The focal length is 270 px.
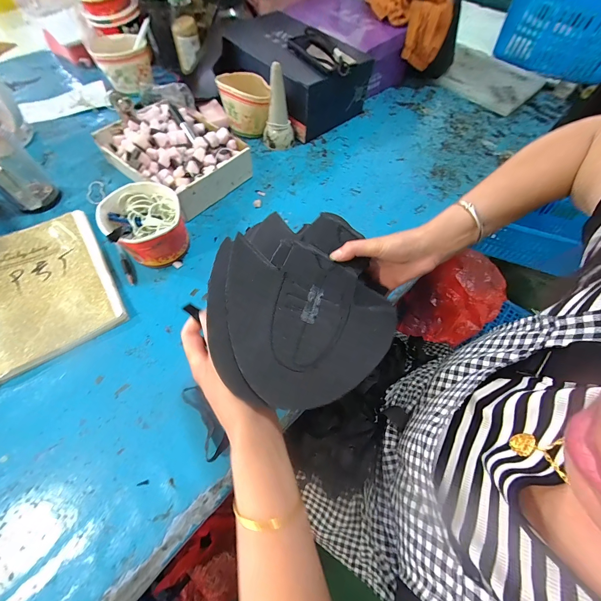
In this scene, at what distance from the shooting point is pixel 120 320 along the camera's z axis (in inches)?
15.95

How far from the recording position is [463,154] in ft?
2.145

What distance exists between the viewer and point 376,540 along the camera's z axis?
35.6 centimetres

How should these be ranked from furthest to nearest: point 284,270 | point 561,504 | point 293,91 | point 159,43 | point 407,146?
1. point 159,43
2. point 407,146
3. point 293,91
4. point 284,270
5. point 561,504

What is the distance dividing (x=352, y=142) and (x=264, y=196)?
277 millimetres

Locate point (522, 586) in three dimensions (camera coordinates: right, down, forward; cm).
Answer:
(12.6, 16.2, 15.6)

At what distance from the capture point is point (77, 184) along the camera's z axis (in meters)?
0.544

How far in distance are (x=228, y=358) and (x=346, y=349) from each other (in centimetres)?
11.6

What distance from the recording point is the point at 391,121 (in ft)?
2.317

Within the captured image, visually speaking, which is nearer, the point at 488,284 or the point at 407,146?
the point at 407,146

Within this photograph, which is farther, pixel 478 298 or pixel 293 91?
pixel 478 298

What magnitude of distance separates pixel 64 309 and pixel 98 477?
0.240 m

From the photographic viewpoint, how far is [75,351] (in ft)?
1.267

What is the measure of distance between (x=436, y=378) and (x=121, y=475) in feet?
1.257

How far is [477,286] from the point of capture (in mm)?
779

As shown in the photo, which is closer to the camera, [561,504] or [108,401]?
[561,504]

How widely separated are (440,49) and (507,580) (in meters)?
1.057

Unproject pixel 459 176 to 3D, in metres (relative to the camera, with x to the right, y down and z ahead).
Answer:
(0.354, -0.277, 0.612)

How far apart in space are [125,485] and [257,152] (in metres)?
0.633

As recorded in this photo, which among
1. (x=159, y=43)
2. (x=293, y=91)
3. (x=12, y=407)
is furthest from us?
(x=159, y=43)

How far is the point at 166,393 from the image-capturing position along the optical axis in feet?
1.201

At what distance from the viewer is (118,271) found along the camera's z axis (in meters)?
0.451

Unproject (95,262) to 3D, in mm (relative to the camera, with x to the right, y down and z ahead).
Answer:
(-337, -63, 451)
